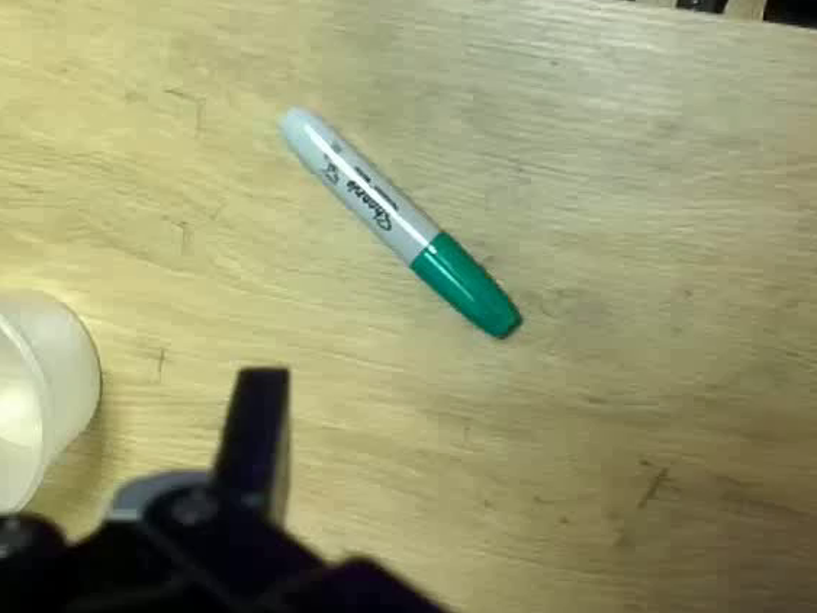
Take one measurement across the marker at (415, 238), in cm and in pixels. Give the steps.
True span ~ 14.0 cm
Endpoints: (285, 113), (513, 331)
Apparent span = sqrt((513 - 285)**2 + (331 - 113)**2) = 315 px
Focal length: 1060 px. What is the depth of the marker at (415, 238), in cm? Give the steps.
Distance = focal length * true span / apparent span = 1060 * 14.0 / 315 = 47.1 cm
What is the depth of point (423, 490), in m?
0.500
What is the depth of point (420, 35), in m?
0.461
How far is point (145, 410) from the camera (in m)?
0.529
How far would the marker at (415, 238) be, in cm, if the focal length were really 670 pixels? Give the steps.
Distance = focal length * true span / apparent span = 670 * 14.0 / 315 = 29.8 cm
